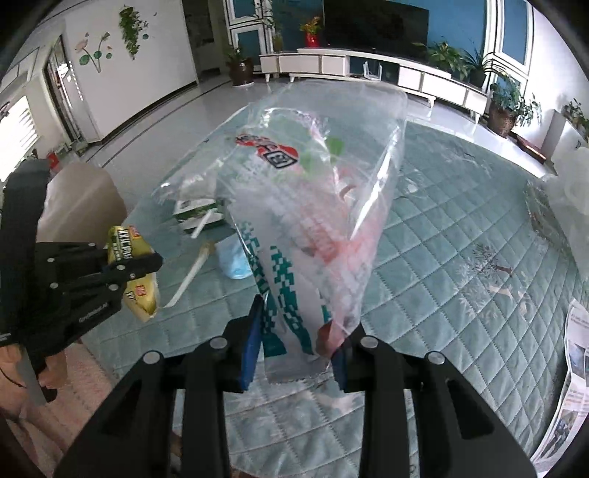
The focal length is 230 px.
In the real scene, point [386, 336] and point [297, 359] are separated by 12 cm, point to point.
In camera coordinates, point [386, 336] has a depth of 18 cm.
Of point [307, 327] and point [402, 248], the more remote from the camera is point [402, 248].
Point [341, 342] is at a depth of 8 cm.
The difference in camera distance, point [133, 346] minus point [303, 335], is 9 cm.
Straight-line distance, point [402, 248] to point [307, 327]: 19 cm.
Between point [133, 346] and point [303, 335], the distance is 21 cm.
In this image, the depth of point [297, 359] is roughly 10 cm.
